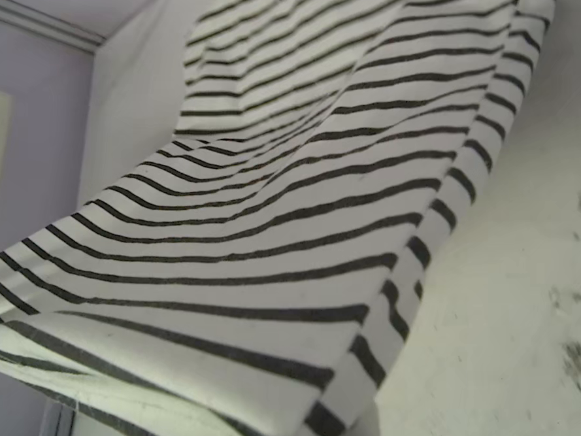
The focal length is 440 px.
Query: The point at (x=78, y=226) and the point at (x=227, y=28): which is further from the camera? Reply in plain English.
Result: Comparing how far the point at (x=78, y=226) and the point at (x=227, y=28) are from the camera, the farther is the point at (x=227, y=28).
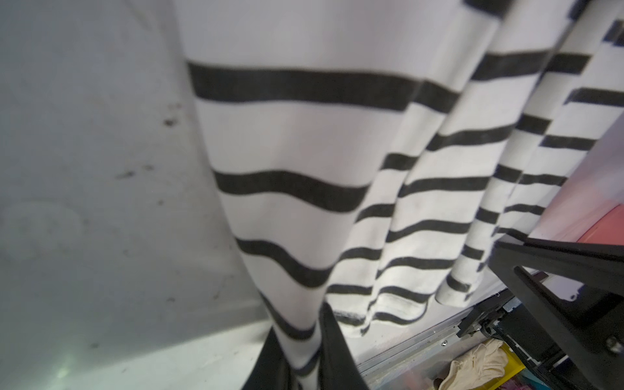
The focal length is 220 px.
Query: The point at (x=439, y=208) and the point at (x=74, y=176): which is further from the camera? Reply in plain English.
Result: Comparing how far the point at (x=439, y=208) and the point at (x=74, y=176) are from the camera, the farther is the point at (x=439, y=208).
